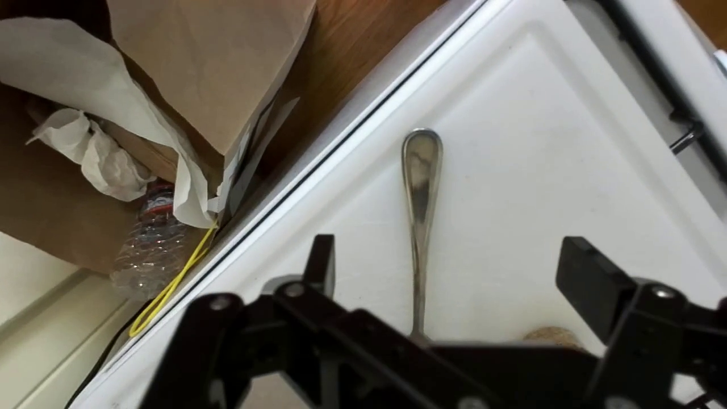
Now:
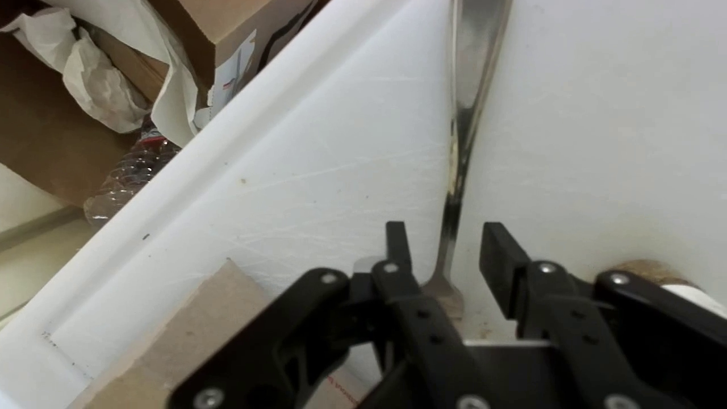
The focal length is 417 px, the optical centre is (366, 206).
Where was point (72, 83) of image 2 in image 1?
[90, 172]
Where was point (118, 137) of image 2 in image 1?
[125, 205]
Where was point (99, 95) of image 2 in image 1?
[110, 175]
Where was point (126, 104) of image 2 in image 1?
[133, 178]
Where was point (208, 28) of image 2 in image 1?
[216, 143]
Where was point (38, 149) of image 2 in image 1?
[57, 225]
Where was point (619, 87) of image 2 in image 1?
[523, 222]
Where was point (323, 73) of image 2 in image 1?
[324, 220]
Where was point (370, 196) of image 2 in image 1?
[361, 297]
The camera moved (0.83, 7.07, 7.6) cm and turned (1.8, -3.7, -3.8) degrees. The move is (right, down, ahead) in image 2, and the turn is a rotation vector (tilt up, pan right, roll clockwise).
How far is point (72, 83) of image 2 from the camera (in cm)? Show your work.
Same point in image 1: (90, 172)
Lens distortion: small
Corrected for the turn = (90, 172) rotated by (-1.8, 3.7, 3.8) degrees = (130, 170)
Parallax in y = 170 − 83 = 87 px
Pixels from centre = 170 − 206 = -36 px
Depth = (focal length × move down − pixels from centre × move ahead) ÷ parallax = (417 × 7.07 − (-36) × 7.6) ÷ 87 = (2948.19 − (-273.6)) ÷ 87 = 3221.79 ÷ 87 = 37.0 cm
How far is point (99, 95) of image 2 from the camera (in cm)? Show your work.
Same point in image 1: (110, 175)
Lens distortion: small
Corrected for the turn = (110, 175) rotated by (-1.8, 3.7, 3.8) degrees = (148, 174)
Parallax in y = 174 − 95 = 79 px
Pixels from centre = 174 − 206 = -32 px
Depth = (focal length × move down − pixels from centre × move ahead) ÷ parallax = (417 × 7.07 − (-32) × 7.6) ÷ 79 = (2948.19 − (-243.2)) ÷ 79 = 3191.39 ÷ 79 = 40.4 cm
